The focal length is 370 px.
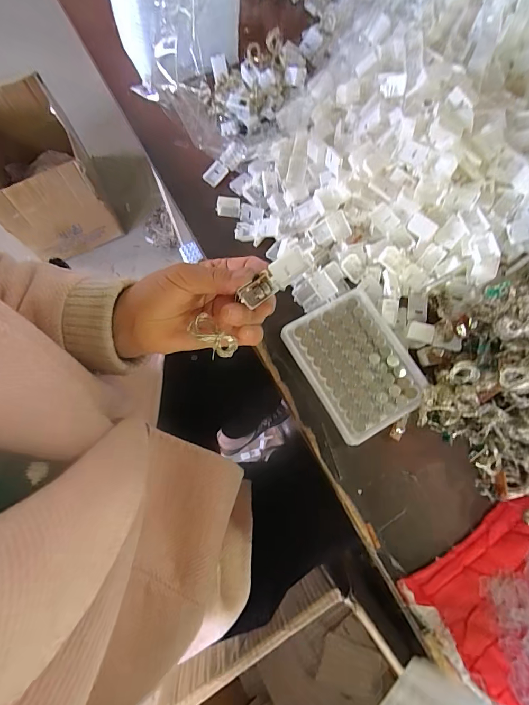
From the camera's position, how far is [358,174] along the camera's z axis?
1.192 feet

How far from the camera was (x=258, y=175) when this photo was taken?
1.413ft

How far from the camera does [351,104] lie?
15.52 inches

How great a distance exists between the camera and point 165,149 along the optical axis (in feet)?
1.51

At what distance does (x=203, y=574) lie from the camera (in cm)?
35.5

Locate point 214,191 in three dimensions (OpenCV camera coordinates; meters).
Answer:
(-0.060, -0.194, 0.442)

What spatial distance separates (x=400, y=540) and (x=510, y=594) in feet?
0.32

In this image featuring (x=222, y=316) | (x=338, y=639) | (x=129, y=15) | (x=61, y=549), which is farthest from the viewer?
(x=338, y=639)

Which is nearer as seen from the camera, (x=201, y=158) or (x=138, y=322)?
(x=138, y=322)

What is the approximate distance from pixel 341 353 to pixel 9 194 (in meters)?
1.02

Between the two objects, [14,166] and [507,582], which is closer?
[507,582]

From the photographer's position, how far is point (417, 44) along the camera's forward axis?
1.253 feet

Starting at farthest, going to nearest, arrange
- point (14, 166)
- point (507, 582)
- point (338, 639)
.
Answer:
point (14, 166)
point (338, 639)
point (507, 582)

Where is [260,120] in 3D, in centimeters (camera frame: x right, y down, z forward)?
(-0.5, -28.3, 44.6)

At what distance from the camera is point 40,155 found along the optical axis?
1.15m

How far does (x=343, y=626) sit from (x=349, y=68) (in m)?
1.05

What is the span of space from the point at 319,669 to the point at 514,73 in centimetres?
110.4

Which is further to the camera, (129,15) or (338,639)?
(338,639)

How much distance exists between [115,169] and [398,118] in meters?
1.31

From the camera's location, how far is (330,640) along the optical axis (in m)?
0.84

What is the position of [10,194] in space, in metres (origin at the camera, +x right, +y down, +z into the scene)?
(-0.654, -0.407, 0.945)

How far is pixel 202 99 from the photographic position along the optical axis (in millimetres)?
460

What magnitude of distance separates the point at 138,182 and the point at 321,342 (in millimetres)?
1251
